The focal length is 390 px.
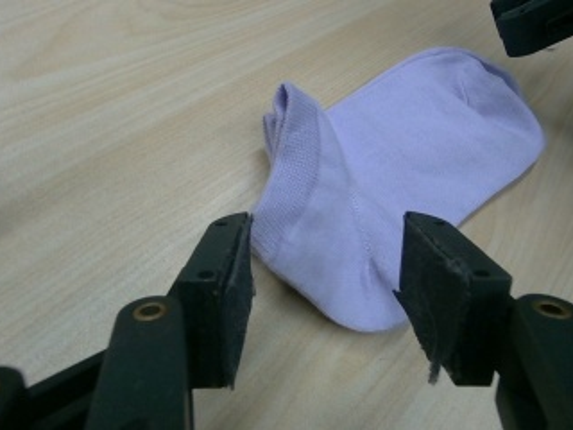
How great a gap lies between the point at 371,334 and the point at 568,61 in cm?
28.1

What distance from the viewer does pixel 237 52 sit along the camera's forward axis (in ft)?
0.668

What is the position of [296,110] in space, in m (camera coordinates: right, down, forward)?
(0.003, -0.035, 0.131)

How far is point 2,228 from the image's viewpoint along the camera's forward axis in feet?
0.434

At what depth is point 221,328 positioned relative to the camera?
0.221ft

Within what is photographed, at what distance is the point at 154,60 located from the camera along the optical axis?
0.615 feet

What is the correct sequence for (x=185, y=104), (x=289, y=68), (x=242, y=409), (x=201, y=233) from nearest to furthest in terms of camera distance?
(x=242, y=409)
(x=201, y=233)
(x=185, y=104)
(x=289, y=68)

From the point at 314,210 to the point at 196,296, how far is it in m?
0.069

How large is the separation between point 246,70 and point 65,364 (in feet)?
0.494

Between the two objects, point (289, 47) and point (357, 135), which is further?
point (289, 47)

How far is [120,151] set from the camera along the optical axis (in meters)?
0.158

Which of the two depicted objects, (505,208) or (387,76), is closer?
(505,208)

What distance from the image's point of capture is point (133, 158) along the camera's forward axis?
0.516ft

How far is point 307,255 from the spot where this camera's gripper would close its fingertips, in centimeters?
1.9

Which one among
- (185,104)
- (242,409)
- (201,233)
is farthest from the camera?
(185,104)

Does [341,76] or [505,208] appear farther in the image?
[341,76]

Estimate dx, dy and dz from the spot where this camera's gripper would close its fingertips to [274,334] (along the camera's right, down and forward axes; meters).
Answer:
(-0.017, 0.034, 0.022)

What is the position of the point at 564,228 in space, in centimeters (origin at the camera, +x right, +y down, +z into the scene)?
(14.3, 0.7, 19.4)

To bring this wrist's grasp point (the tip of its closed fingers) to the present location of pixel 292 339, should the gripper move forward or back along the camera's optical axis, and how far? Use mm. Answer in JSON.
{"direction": "forward", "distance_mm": 23}

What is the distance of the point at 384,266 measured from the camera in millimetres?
145

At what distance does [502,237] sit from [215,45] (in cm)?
17.2

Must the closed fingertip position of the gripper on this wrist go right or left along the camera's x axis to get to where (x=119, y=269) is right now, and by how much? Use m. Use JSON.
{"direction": "left", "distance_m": 0.070}

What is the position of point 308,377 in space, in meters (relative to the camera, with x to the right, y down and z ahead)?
(0.008, 0.055, 0.131)

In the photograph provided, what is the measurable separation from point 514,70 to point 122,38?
24.7 centimetres

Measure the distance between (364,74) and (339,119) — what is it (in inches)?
1.89

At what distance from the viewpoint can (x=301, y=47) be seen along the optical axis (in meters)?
0.219

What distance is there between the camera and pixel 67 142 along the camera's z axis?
15.4 cm
